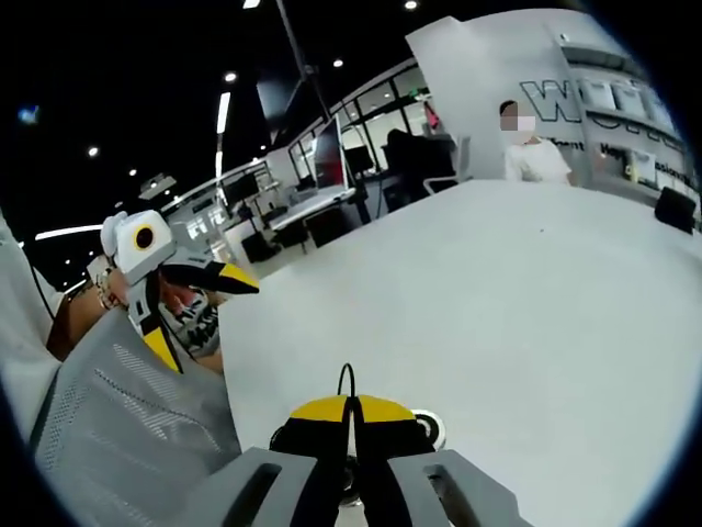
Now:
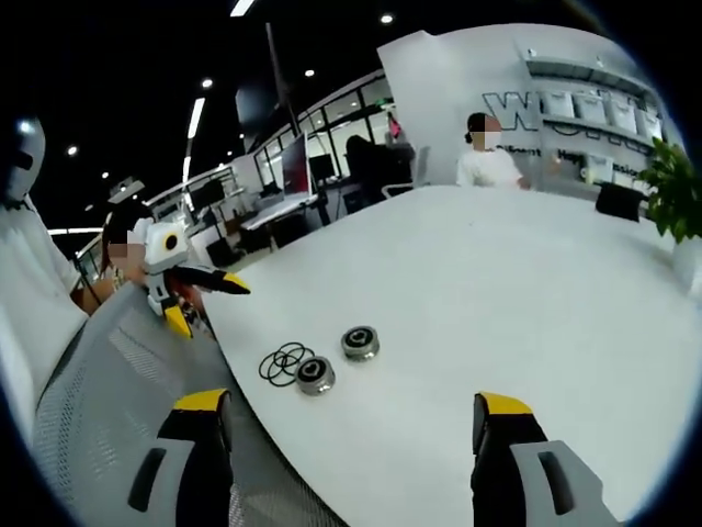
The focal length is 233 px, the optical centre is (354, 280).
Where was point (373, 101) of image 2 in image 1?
[407, 92]
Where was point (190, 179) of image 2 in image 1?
[224, 174]
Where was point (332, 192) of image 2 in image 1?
[372, 186]
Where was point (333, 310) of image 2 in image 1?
[375, 357]
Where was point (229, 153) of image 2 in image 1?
[263, 147]
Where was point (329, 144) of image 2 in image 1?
[365, 136]
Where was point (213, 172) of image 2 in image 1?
[247, 167]
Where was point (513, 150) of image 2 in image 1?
[557, 143]
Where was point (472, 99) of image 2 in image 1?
[509, 88]
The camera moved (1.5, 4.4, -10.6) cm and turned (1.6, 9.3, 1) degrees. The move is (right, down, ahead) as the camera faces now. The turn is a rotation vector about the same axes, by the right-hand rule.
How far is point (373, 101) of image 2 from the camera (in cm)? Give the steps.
Match in image 1: (407, 92)
Lens distortion: too large to triangulate
Depth by eye ≈ 272.1 cm
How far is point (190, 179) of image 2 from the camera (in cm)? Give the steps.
Match in image 1: (224, 174)
Lens distortion: too large to triangulate
Depth by eye ≈ 378.2 cm
